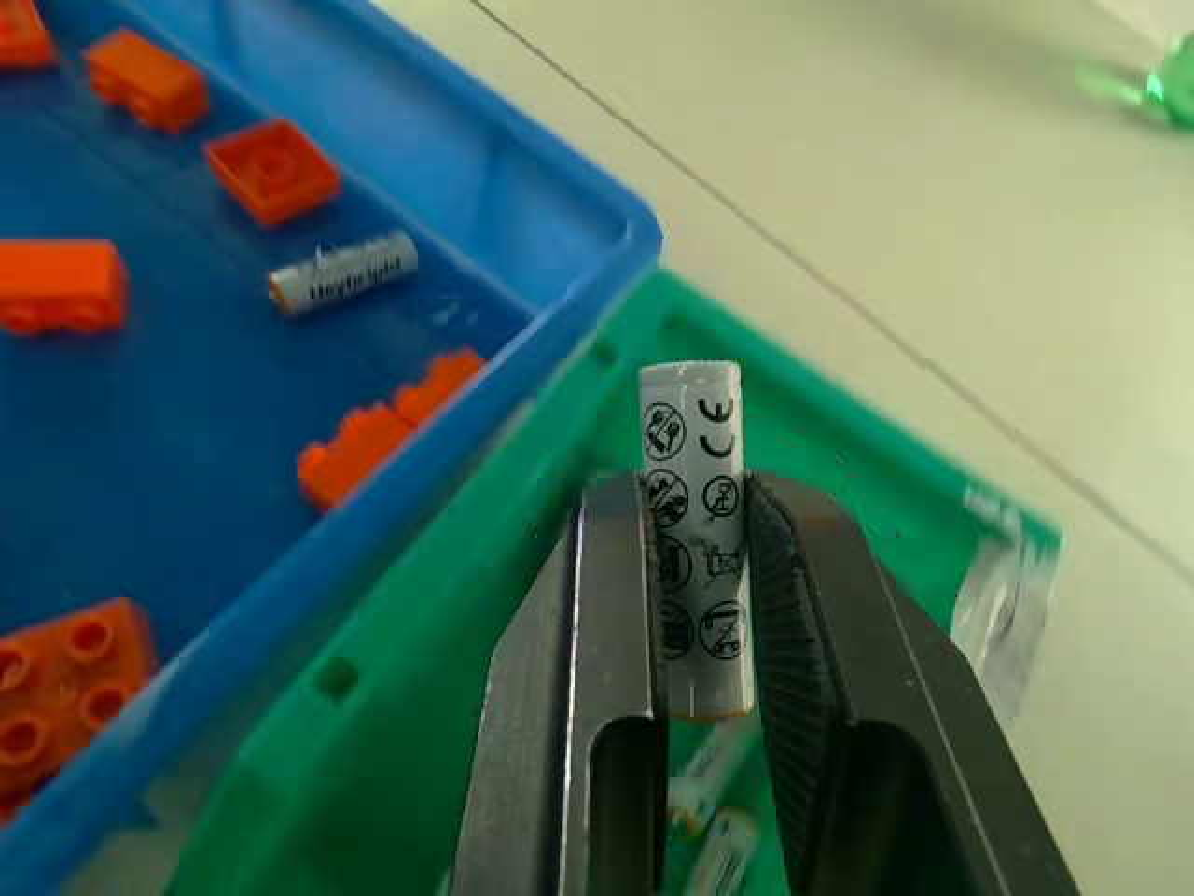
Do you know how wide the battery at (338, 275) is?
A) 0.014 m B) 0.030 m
A)
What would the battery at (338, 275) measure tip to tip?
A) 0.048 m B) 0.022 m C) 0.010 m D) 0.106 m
A)
